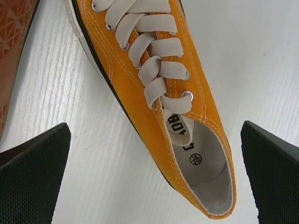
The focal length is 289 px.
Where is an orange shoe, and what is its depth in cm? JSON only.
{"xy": [152, 76], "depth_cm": 19.8}
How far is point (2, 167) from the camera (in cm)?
8.8
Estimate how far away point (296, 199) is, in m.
0.09
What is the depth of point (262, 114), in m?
0.29
